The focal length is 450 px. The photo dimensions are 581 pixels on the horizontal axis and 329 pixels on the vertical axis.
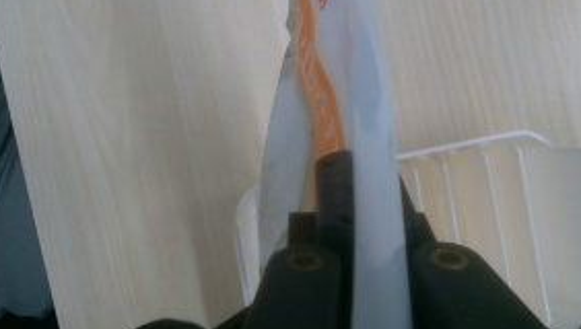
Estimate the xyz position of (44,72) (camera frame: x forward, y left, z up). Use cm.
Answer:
(30.8, 16.6, 6.2)

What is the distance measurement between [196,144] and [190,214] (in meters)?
0.049

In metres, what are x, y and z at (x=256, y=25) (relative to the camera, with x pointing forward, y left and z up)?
(0.326, 0.025, 0.102)

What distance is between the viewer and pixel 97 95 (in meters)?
0.312

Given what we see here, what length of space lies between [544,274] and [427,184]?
0.096 meters

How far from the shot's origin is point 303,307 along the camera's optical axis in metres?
0.064

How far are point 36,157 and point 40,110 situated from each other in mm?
32

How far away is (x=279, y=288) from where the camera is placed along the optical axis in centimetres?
6.8

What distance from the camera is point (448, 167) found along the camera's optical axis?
0.290 metres

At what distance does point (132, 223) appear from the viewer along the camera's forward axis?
313 millimetres

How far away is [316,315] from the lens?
62mm

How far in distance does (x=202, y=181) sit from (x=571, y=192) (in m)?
0.247

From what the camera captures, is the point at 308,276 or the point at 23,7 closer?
the point at 308,276

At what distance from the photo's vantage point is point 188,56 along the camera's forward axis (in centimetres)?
32.0

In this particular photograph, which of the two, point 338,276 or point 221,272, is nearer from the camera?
point 338,276

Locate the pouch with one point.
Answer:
(343, 116)

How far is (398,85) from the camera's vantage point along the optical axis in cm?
33.7
